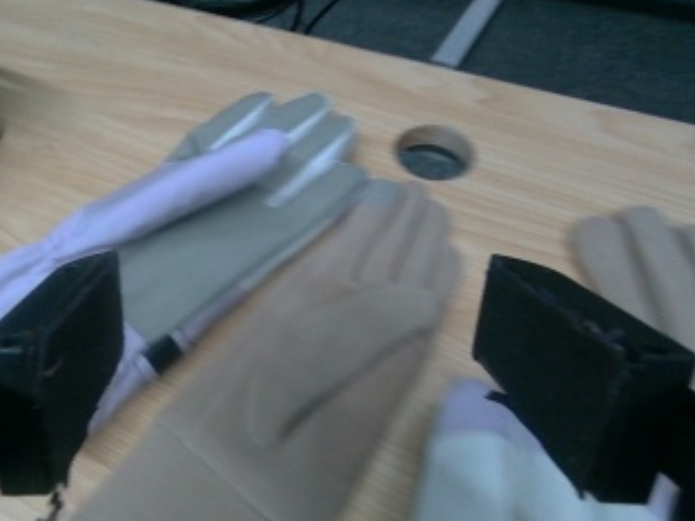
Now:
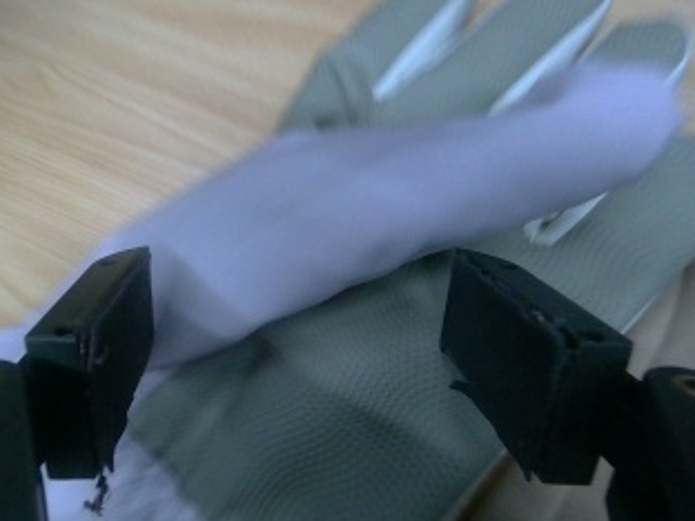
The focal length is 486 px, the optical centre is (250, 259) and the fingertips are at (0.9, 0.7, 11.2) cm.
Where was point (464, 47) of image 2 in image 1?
[255, 127]
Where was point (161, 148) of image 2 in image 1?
[111, 180]
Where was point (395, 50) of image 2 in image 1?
[224, 129]
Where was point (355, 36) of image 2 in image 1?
[207, 124]
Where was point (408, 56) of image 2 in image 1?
[230, 132]
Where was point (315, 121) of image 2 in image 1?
[177, 159]
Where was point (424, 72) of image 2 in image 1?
[231, 138]
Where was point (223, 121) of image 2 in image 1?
[142, 166]
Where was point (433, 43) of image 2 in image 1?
[244, 126]
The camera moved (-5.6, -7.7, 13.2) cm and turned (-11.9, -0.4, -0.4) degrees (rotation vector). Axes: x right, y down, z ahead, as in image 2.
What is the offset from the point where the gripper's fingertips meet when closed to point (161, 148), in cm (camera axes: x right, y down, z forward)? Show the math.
Same point in image 1: (111, 180)
Lens distortion: small
With the camera's turn undone = (111, 180) rotated by (11.9, 0.4, 0.4) degrees = (108, 70)
Disparity in y = 70 − 148 = -78 px
Pixels from centre = 70 − 259 = -189 px
Depth = (focal length × move down − pixels from centre × move ahead) / disparity = (486 × (-7.7) − (-189) × 13.2) / (-78) = (-3742.2 − (-2494.8)) / (-78) = -1247.4 / (-78) = 16.0 cm
Right of the camera = (x − centre x) × depth / focal length = (161 − 250) × 16.0 / 486 = -2.9 cm
Down from the camera = (y − centre y) × depth / focal length = (148 − 259) × 16.0 / 486 = -3.7 cm
From the fingertips = (right, down, depth) − fingertips = (-2.9, -3.7, 16.0) − (0.9, 0.7, 11.2) = (-3.8, -4.4, 4.8) cm
Is that point where the fingertips would close? no
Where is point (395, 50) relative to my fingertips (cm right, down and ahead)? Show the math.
Same point in image 1: (224, 129)
Lens distortion: small
With the camera's turn undone = (224, 129) rotated by (11.9, 0.4, 0.4) degrees = (227, 13)
Disparity in x = 227 − 395 = -168 px
Pixels from centre = 227 − 250 = -23 px
Depth = (focal length × move right − pixels from centre × move ahead) / disparity = (486 × (-5.6) − (-23) × 13.2) / (-168) = (-2721.6 − (-303.6)) / (-168) = -2418 / (-168) = 14.4 cm
Right of the camera = (x − centre x) × depth / focal length = (395 − 250) × 14.4 / 486 = 4.3 cm
Down from the camera = (y − centre y) × depth / focal length = (50 − 259) × 14.4 / 486 = -6.2 cm
From the fingertips = (right, down, depth) − fingertips = (4.3, -6.2, 14.4) − (0.9, 0.7, 11.2) = (3.4, -6.9, 3.2) cm
Is that point where the fingertips would close? no
